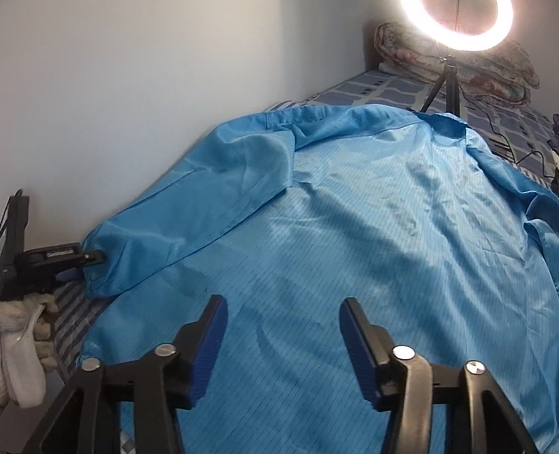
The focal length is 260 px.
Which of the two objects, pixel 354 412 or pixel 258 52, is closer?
pixel 354 412

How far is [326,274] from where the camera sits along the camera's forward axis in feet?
0.929

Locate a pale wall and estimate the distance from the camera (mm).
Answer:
(129, 42), 348 mm

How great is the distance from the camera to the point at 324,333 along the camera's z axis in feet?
0.779

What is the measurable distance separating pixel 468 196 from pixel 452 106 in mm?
327

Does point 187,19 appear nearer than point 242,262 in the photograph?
No

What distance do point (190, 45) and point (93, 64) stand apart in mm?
226

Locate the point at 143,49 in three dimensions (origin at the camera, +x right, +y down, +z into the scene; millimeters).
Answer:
(-274, -358, 378)

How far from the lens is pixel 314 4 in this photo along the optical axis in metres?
0.654

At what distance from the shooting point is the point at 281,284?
11.13 inches

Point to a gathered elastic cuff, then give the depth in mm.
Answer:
(104, 272), 290 mm

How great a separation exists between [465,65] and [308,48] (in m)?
0.678

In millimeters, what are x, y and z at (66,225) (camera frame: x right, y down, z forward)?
(-412, -2, 377)

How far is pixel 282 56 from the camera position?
0.673 meters

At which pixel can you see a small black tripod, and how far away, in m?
[452, 92], 0.469 m

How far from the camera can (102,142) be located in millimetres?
404

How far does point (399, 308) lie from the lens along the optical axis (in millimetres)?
242

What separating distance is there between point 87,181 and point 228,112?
389 millimetres

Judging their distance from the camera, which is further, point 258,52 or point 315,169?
point 258,52

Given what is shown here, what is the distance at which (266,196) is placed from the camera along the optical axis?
1.189ft

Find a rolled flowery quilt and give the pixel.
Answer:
[504,64]
